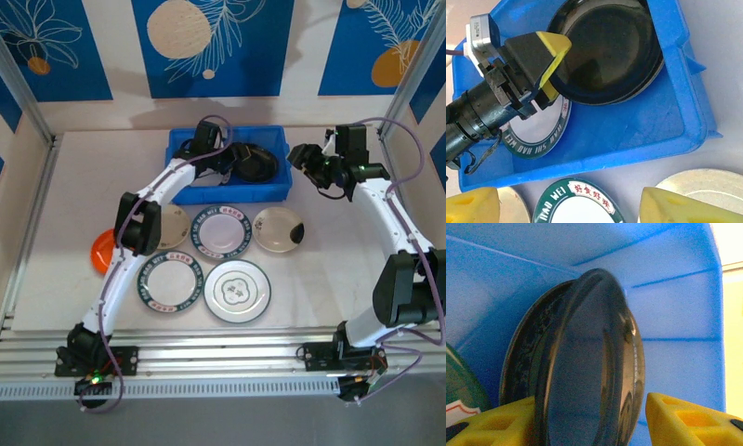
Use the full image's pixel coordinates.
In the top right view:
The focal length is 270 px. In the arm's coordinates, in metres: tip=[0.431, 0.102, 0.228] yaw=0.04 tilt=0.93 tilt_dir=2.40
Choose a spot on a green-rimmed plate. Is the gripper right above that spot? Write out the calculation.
Green-rimmed plate: at (544, 136)
Going straight down, the gripper lands at: (727, 165)
Offset right in the picture ≈ -0.236 m
Offset up in the picture ≈ 0.029 m
Picture right, in the arm's axes = (cos(yaw), sin(yaw)) = (cos(0.04), sin(0.04)) = (0.999, 0.040)
Picture up, in the arm's axes = (-sin(yaw), cos(yaw)) = (-0.040, 0.999)
Move = offset right × picture right + offset up × picture up = -0.236 × (0.999, 0.040) + 0.029 × (-0.040, 0.999) = (-0.237, 0.020) m
Goal = tip + move = (0.431, 0.102) + (-0.237, 0.020) = (0.194, 0.122) m
Length of the move = √((-0.237)² + 0.020²) = 0.238 m
Lined up (within 0.02 m)? 0.238 ≥ 0.02, so no
